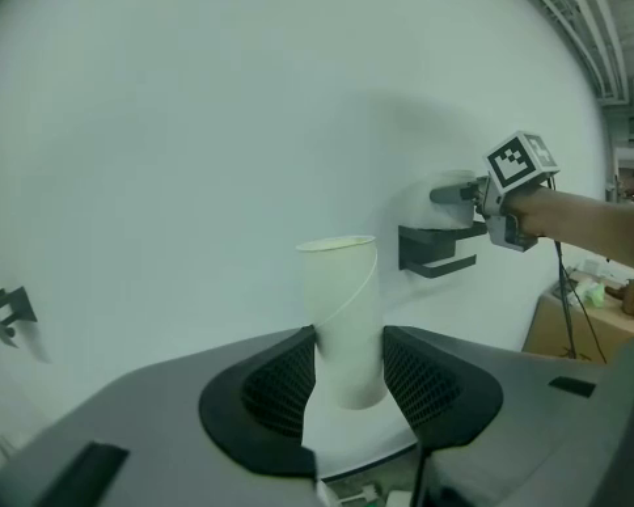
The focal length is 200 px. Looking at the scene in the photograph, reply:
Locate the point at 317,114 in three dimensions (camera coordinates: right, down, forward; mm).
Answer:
(-5, -231, 286)

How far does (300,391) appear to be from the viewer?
8.9 centimetres

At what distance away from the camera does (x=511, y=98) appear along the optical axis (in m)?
0.341

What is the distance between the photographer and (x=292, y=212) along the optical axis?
32.5 cm

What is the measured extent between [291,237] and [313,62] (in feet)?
1.024

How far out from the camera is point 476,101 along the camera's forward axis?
0.327 meters

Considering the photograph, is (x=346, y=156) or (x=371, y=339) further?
(x=346, y=156)

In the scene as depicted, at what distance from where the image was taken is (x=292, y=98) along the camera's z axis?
27.1 cm

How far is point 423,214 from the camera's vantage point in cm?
33.5

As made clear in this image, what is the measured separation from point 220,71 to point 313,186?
0.251 meters

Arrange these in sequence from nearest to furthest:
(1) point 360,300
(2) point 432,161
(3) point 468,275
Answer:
(1) point 360,300 → (2) point 432,161 → (3) point 468,275

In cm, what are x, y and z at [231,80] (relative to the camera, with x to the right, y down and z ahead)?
(-14.7, -27.0, 24.3)

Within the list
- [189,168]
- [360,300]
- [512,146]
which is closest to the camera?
[360,300]

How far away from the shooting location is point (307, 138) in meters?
0.295

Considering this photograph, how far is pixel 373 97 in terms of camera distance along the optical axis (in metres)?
0.292

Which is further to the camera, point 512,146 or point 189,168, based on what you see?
point 189,168

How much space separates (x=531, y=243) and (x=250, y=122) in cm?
47.5

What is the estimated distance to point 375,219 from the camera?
36.1cm

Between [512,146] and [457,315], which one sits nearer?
[512,146]

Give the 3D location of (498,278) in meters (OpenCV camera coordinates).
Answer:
(0.588, 0.095, 0.489)

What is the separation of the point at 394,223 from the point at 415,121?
22.1 cm

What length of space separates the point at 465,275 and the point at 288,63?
632 millimetres

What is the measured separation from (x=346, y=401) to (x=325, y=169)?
31.3 centimetres
